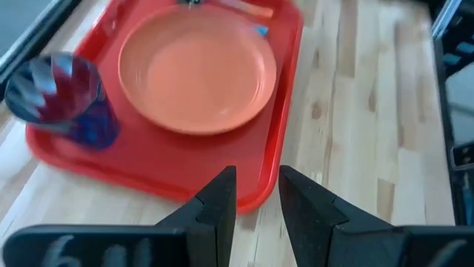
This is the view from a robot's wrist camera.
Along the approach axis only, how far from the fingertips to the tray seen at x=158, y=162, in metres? Approximately 0.218 metres
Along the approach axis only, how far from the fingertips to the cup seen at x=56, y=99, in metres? Approximately 0.197 metres
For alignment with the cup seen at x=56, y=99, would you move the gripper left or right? Left
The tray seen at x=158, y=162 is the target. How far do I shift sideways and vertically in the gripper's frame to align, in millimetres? 128 millimetres left, 99 millimetres down
